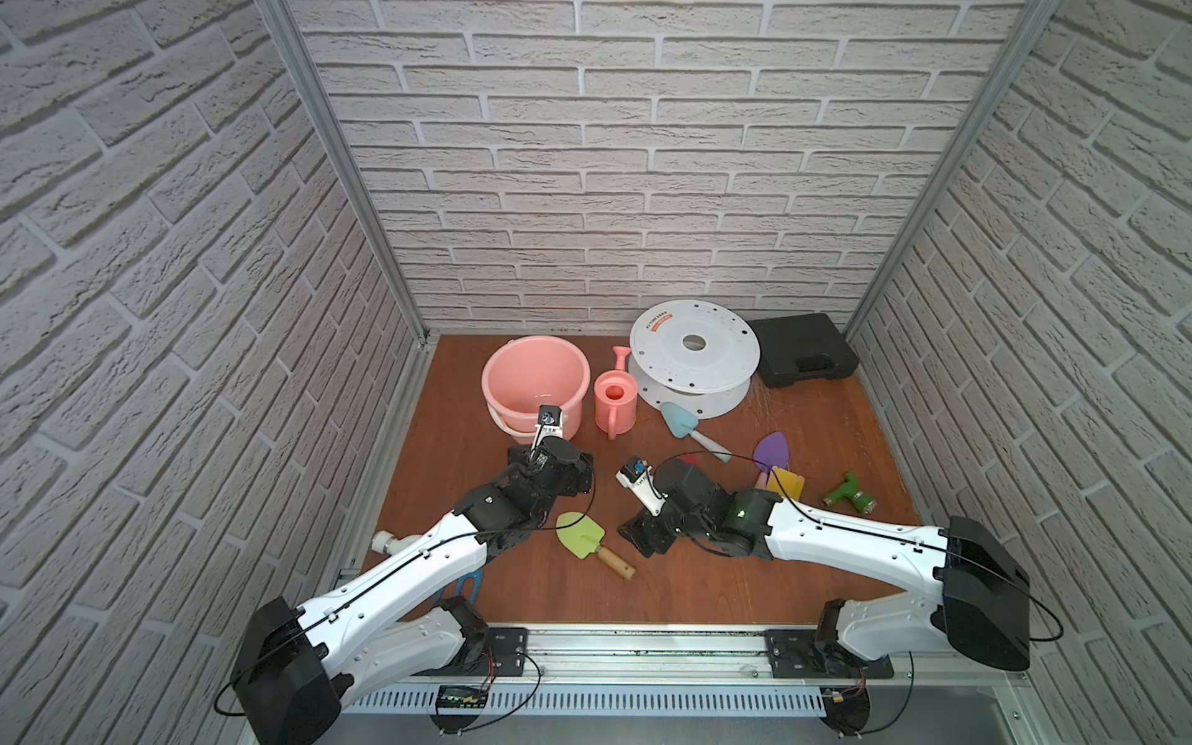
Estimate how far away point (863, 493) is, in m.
0.918
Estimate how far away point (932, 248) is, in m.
0.949
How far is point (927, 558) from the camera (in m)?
0.450
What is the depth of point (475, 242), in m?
1.051
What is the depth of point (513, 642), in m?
0.760
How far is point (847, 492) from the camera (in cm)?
92.3
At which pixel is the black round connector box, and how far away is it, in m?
(845, 708), 0.733 m
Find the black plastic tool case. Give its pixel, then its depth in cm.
(794, 348), 108.1 cm
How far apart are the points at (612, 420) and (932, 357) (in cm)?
68.8
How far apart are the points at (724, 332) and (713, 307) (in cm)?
9.0
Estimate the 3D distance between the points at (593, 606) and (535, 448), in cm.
39.3
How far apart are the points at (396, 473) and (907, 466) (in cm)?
114.5
